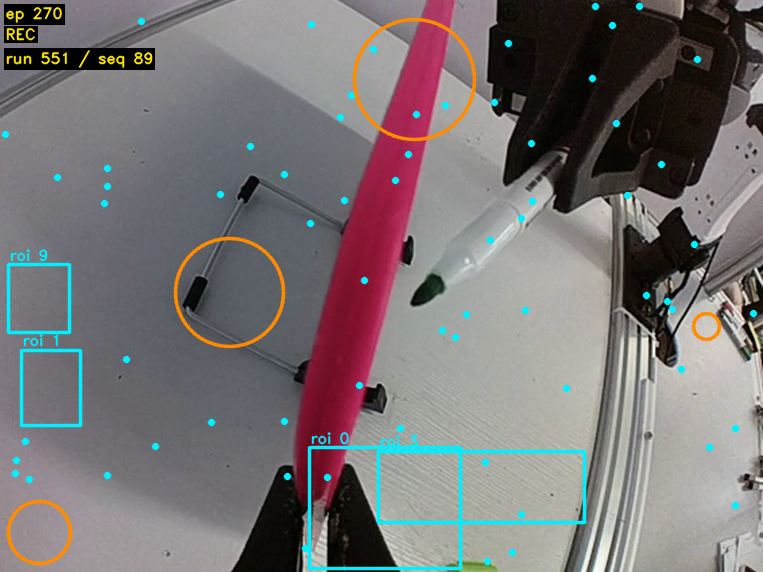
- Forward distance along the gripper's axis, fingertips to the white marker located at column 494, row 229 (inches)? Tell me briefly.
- Still 0.7 inches.
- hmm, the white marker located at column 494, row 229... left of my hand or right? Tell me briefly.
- Should be right.
